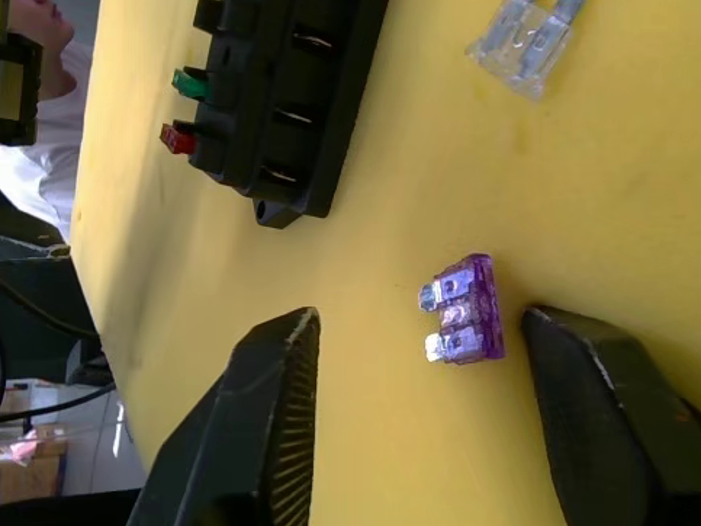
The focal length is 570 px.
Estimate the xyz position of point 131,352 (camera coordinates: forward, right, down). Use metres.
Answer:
(0.309, -0.118, 0.048)

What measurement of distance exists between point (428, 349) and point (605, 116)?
0.170ft

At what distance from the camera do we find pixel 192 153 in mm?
146

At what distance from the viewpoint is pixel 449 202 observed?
0.371 feet

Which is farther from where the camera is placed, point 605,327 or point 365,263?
point 365,263

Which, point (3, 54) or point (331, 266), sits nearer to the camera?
point (331, 266)

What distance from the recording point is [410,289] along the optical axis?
12.0 centimetres

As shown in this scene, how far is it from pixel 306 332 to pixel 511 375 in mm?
36

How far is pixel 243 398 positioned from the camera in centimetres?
6.7

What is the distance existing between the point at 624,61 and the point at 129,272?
0.302 m

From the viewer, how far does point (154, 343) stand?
10.67 inches

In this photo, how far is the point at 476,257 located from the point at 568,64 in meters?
0.035

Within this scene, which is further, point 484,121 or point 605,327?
point 484,121

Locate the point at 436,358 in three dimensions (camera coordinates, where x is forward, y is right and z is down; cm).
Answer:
(10.6, 1.6, 1.8)

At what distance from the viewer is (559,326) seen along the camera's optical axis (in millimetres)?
79

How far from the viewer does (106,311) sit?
0.381 meters

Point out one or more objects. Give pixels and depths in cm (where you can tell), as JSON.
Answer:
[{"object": "purple fuse", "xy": [462, 311], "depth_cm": 10.0}, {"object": "paler clear-grey fuse", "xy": [531, 31]}]

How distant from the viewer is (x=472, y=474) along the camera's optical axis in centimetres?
9.9
